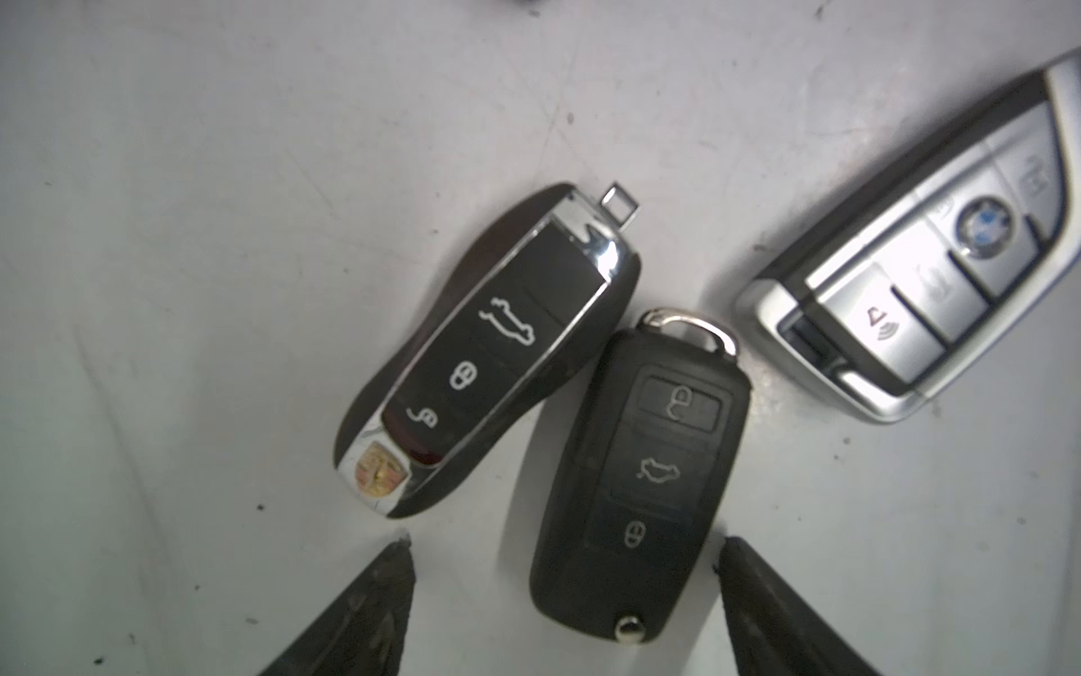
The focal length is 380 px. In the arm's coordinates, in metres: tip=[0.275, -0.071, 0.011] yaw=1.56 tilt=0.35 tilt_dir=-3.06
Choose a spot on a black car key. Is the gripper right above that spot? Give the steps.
Black car key: at (659, 426)
Where the gripper would land: (555, 552)
Offset right in the image ≈ 0.021 m
Offset up in the image ≈ 0.036 m
Image right, in the arm's axes = (cos(yaw), sin(yaw)) = (cos(1.56), sin(1.56)) = (0.011, 1.000)
Image up, in the arm's axes = (-sin(yaw), cos(yaw)) = (-1.000, 0.011)
Move = offset right × image right + offset up × image up = 0.021 × (0.011, 1.000) + 0.036 × (-1.000, 0.011) = (-0.036, 0.021) m
Goal = tip + move = (0.275, -0.071) + (-0.036, 0.021) = (0.239, -0.050) m
Length of the move = √((-0.036)² + 0.021²) = 0.042 m
Lined up (within 0.02 m)? 0.042 ≥ 0.02, so no
